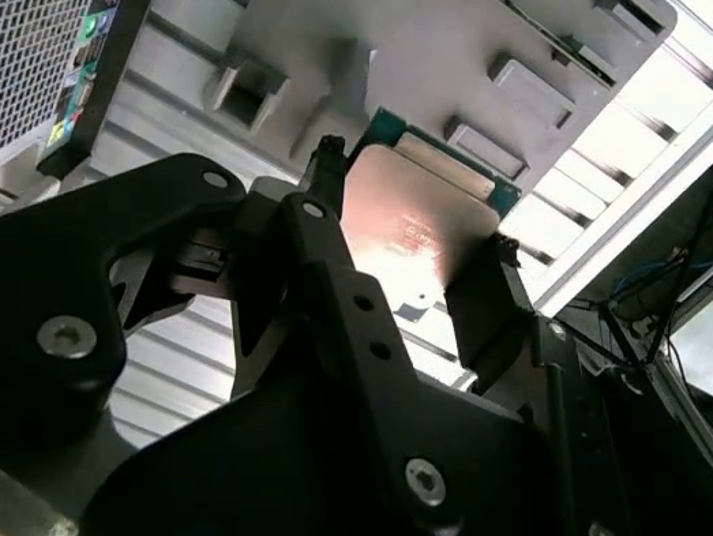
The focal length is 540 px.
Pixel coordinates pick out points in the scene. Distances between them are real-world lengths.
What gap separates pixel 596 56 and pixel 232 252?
0.900 feet

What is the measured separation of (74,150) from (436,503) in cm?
35.7

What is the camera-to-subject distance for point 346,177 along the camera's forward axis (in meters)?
0.138

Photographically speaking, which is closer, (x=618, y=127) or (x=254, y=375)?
(x=254, y=375)

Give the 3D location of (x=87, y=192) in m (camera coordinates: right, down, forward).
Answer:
(-0.043, -0.012, 0.087)

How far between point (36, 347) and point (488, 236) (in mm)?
113

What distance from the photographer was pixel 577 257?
16.05 inches

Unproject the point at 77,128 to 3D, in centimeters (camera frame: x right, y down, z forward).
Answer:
(-17.8, -8.8, 34.3)

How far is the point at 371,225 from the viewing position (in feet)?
0.480

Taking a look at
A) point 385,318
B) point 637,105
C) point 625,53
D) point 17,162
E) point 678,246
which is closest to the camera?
point 385,318

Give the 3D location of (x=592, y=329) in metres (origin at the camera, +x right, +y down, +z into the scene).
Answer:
(0.627, 0.163, 1.426)

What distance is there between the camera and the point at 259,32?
0.320 metres

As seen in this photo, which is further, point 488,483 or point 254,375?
point 254,375

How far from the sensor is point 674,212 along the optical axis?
1325 mm

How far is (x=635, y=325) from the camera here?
1.437 metres

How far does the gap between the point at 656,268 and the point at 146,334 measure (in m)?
1.287

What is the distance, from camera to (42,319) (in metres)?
0.065

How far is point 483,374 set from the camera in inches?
5.01

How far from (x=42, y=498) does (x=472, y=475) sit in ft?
0.163

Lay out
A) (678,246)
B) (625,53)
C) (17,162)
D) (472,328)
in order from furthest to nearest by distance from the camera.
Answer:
(678,246)
(625,53)
(17,162)
(472,328)

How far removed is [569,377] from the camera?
0.323ft

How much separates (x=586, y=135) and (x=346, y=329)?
332 millimetres

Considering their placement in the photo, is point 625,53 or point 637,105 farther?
point 637,105
